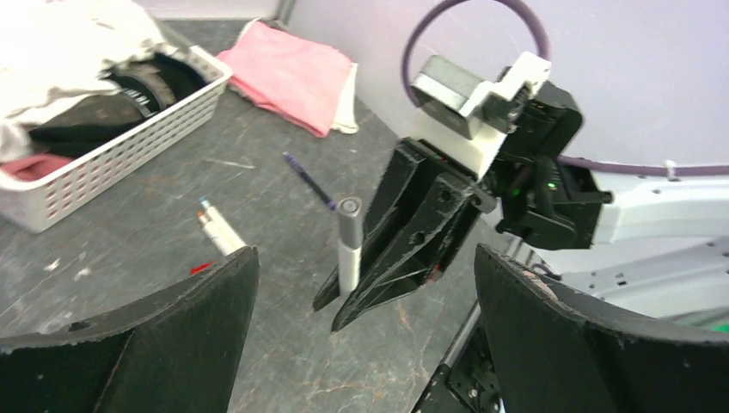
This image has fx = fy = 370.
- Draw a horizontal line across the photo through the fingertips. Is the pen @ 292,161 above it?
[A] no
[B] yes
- B
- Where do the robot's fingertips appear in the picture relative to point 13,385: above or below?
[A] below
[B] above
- B
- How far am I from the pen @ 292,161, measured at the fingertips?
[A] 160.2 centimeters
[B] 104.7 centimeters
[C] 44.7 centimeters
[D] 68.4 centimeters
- C
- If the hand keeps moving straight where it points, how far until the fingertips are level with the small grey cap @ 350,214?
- 3.0 centimeters
